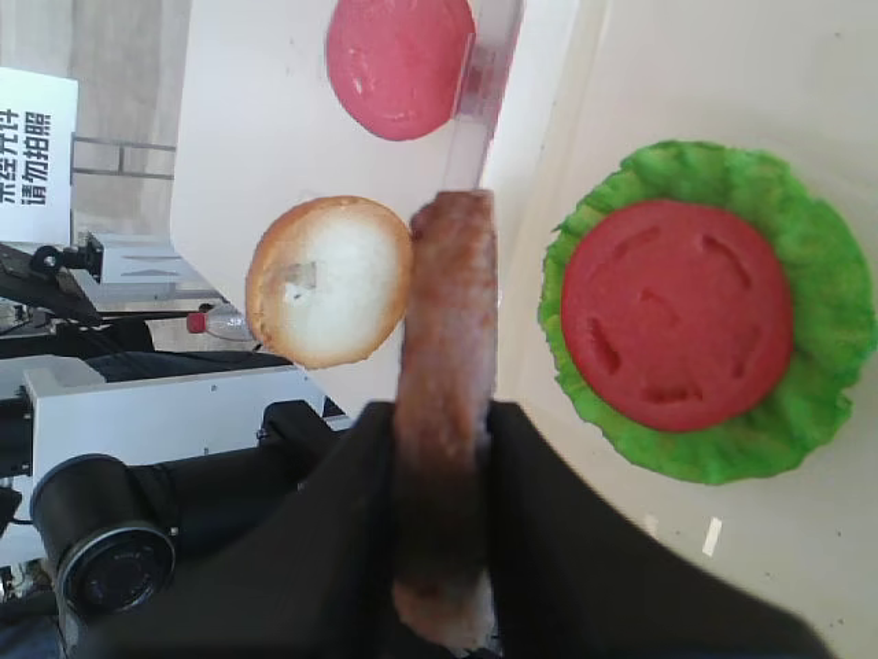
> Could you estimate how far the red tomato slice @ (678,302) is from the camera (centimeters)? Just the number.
23.1
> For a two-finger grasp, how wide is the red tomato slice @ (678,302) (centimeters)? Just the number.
8.3
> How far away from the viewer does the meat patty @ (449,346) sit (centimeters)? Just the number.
9.9
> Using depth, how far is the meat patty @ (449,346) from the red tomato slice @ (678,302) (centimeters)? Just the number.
15.5
